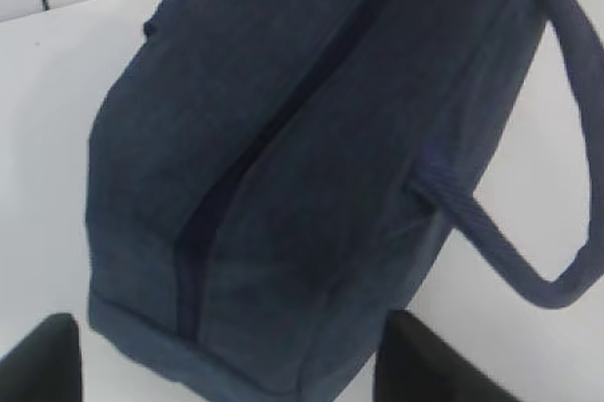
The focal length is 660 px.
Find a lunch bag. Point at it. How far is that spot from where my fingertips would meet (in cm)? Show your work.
Where the fingertips would meet: pixel (228, 358), depth ≈ 12.0 cm
Lunch bag: pixel (324, 142), depth ≈ 18.4 cm
Forward = object depth − fingertip depth = 18.4 − 12.0 = 6.4 cm
Right of the fingertips ≈ 2.8 cm
Down from the fingertips ≈ -4.4 cm
Total distance = √(forward² + right² + down²) = √(6.4² + 2.8² + (-4.4)²) = 8.3 cm
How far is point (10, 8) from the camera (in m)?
0.417
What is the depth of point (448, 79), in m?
0.198
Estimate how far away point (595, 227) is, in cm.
24.9
